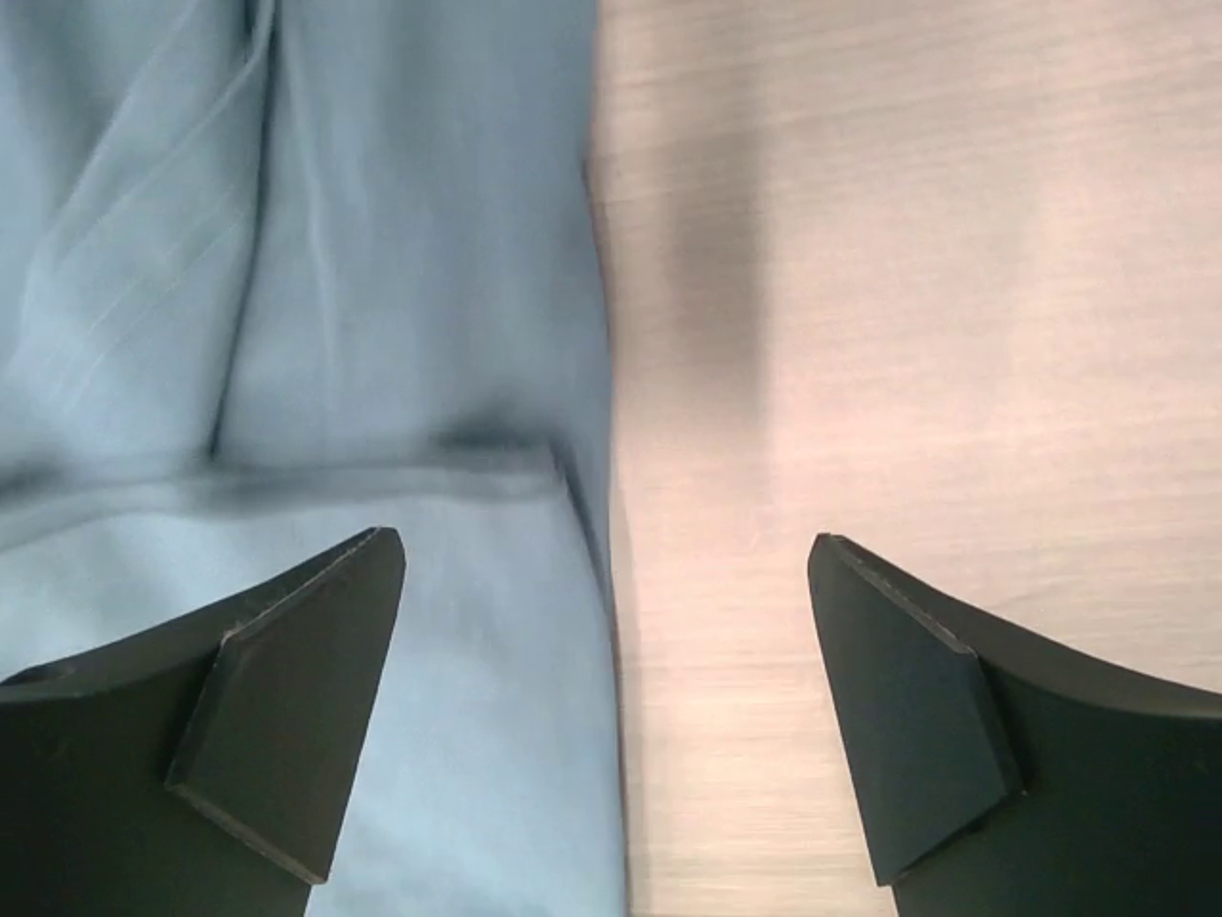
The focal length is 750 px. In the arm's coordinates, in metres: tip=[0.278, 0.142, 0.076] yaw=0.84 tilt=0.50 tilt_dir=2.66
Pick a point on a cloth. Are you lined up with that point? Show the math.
Cloth: pixel (302, 319)
Spot straight below the gripper: (634, 438)
Error right in the image ≈ -0.090 m
Error up in the image ≈ 0.031 m
Image right, in the arm's axes = (cos(yaw), sin(yaw)) = (cos(0.84), sin(0.84)) = (0.667, 0.745)
Image up, in the arm's axes = (-sin(yaw), cos(yaw)) = (-0.745, 0.667)
Move = error right × image right + error up × image up = -0.090 × (0.667, 0.745) + 0.031 × (-0.745, 0.667) = (-0.083, -0.046) m
Goal = tip + move = (0.278, 0.142) + (-0.083, -0.046) = (0.195, 0.096) m
Distance to move = √((-0.083)² + (-0.046)²) = 0.095 m
Lined up (within 0.02 m)? 0.095 ≥ 0.02, so no
